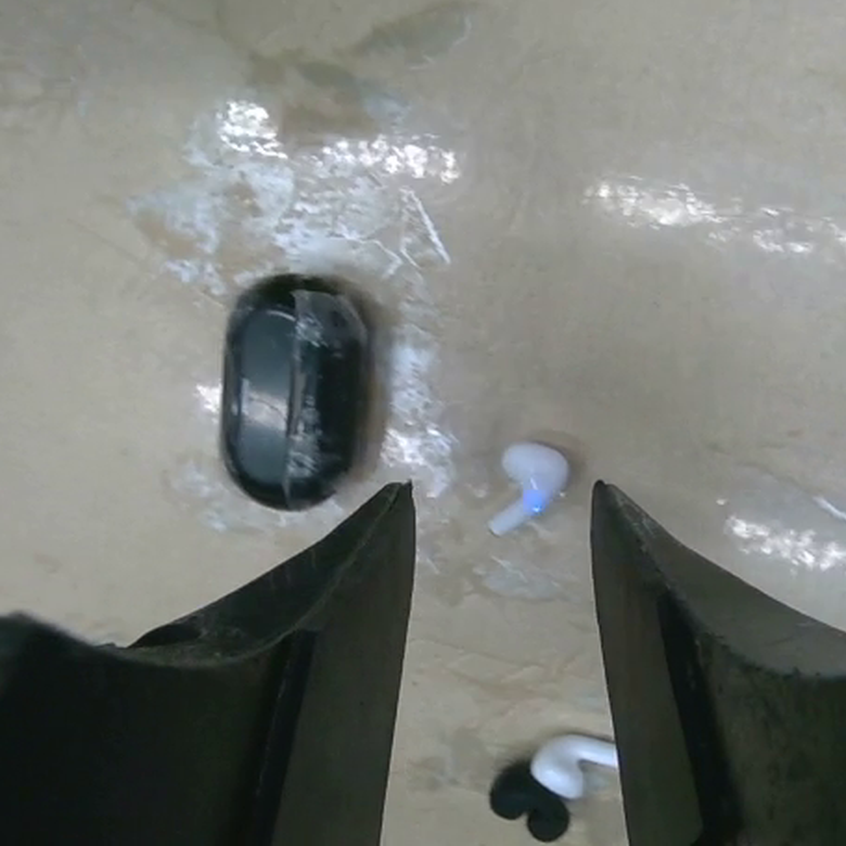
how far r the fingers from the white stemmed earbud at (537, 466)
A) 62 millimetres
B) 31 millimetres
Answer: A) 62 millimetres
